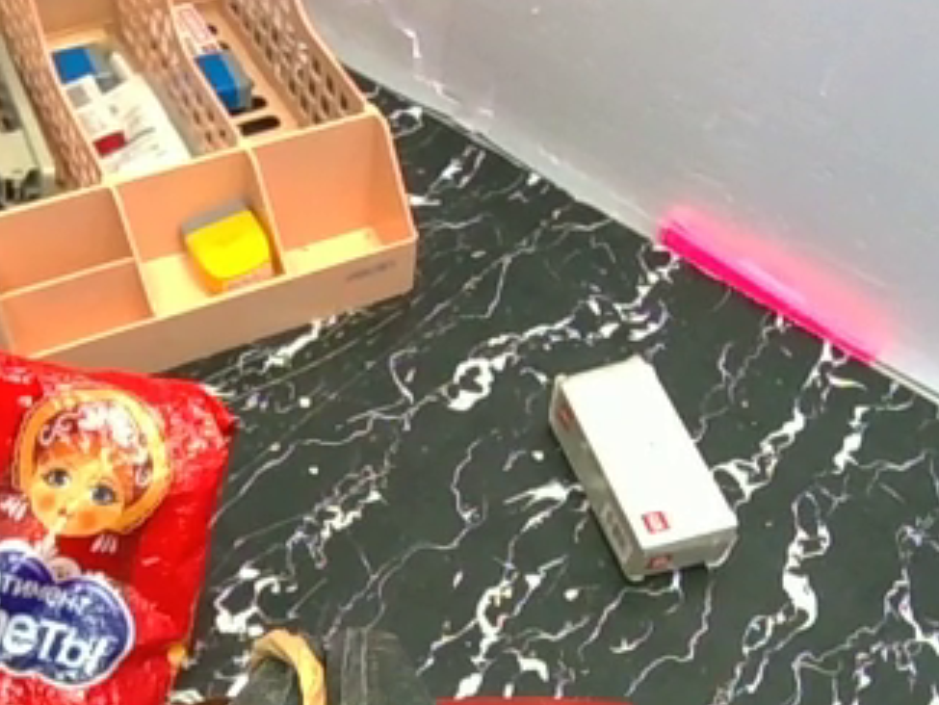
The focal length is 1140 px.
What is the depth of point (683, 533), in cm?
56.8
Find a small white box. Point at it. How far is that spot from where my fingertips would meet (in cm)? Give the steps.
Where the fingertips would meet: pixel (330, 650), depth ~ 14.9 cm
Small white box: pixel (663, 512), depth ~ 57.4 cm
Ahead = object depth - fingertip depth = 57.4 - 14.9 = 42.5 cm
Right of the fingertips ~ 14.5 cm
Down from the fingertips ~ -2.2 cm
Total distance = sqrt(ahead**2 + right**2 + down**2) = sqrt(42.5**2 + 14.5**2 + (-2.2)**2) = 45.0 cm
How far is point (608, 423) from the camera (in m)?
0.61
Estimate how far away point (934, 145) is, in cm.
60.9
